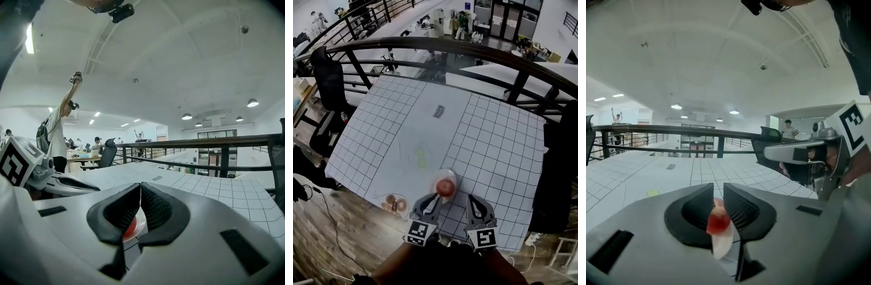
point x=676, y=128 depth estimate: 0.66 m
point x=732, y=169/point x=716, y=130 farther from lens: point x=716, y=130
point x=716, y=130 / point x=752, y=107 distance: 4.29 m
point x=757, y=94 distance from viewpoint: 3.91 m
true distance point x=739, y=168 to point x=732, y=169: 0.05 m
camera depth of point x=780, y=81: 2.75 m
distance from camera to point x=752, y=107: 4.41 m
